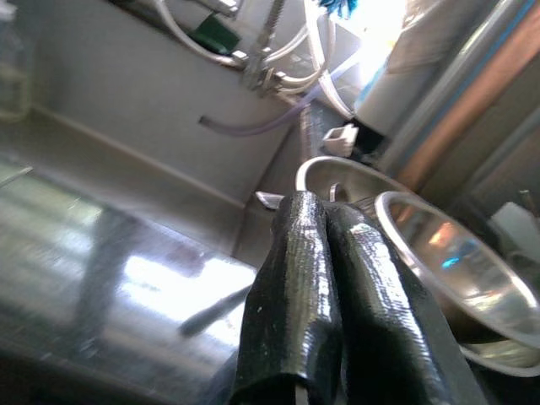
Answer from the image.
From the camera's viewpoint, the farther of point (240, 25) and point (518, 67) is point (240, 25).
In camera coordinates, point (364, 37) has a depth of 53.4 cm.
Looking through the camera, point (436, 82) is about 38.4 cm away.
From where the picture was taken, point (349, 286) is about 6.2 cm away.
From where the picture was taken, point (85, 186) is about 52.7 cm away.
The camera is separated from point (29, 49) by 50.6 cm.
